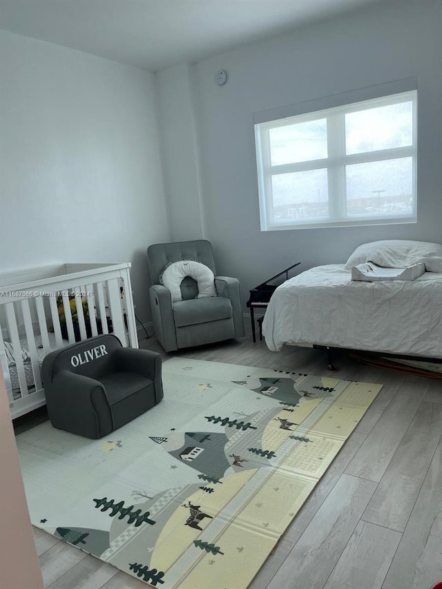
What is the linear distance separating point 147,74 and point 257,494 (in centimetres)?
406

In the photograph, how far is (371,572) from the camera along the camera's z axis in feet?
4.75

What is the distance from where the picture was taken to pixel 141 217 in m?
4.47

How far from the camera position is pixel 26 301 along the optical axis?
2551 millimetres

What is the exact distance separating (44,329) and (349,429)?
180cm

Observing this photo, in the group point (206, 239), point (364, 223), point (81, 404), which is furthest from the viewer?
point (206, 239)

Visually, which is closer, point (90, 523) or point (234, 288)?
point (90, 523)

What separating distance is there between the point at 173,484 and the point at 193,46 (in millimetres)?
3571

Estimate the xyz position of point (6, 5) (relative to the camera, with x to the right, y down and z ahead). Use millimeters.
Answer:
(-1377, -1854, 2906)

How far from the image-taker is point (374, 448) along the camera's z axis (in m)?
2.15

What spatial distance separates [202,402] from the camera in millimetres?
2816

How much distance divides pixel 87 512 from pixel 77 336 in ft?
4.80

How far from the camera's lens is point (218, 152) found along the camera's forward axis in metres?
4.45

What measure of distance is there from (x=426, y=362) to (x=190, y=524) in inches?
75.5

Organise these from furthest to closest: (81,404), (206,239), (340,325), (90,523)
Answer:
(206,239) > (340,325) > (81,404) > (90,523)

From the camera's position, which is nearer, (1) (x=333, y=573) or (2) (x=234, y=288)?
(1) (x=333, y=573)

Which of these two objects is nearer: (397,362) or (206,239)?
(397,362)

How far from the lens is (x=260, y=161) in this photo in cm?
430

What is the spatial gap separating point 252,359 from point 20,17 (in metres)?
2.91

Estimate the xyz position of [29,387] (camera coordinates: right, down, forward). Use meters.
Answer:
(-1.12, 0.54, 2.65)

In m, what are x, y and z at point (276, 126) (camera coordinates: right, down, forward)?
(0.51, -1.56, 4.18)

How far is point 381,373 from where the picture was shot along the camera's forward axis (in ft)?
9.95

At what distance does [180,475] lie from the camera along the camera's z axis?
2.06 m
